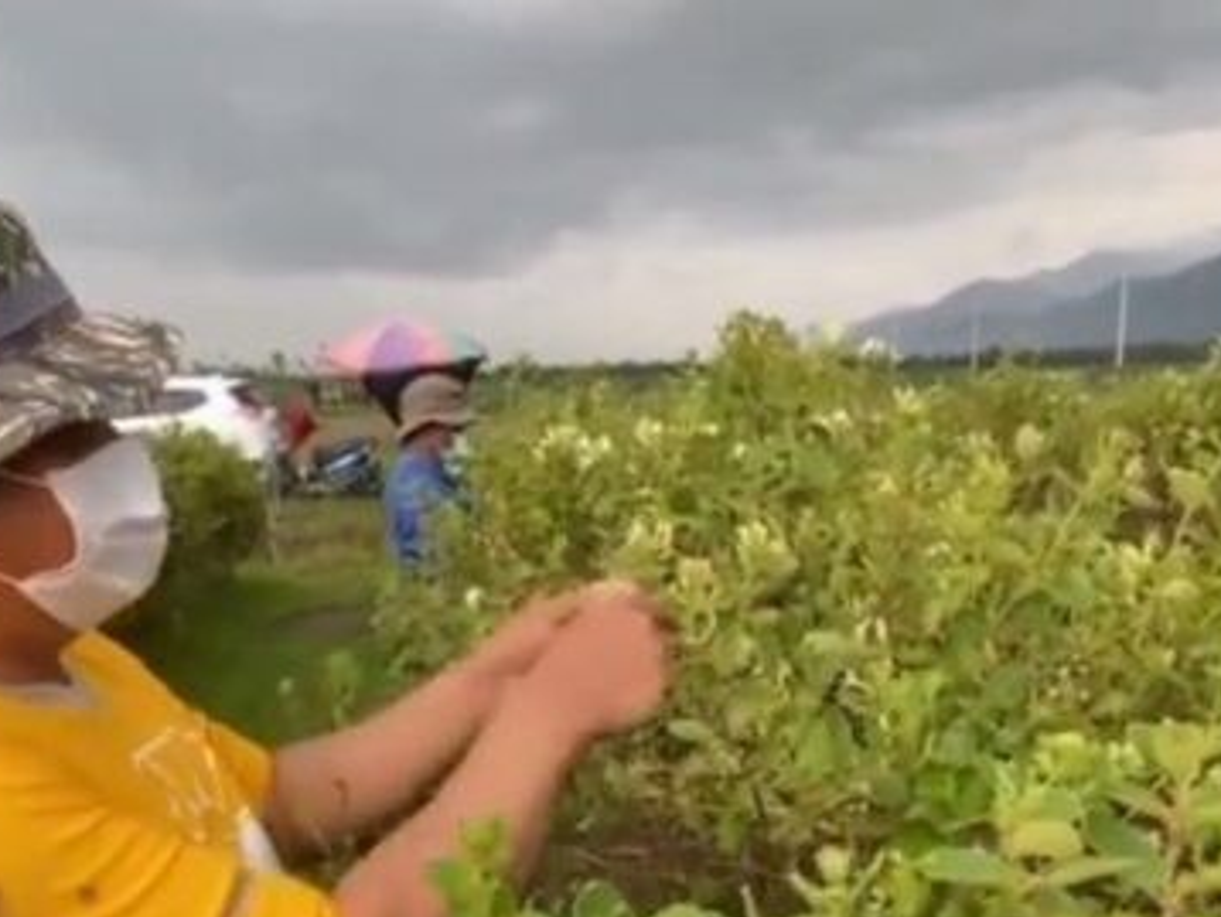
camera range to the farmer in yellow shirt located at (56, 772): 7.5 ft.
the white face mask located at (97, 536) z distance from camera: 7.7 ft.
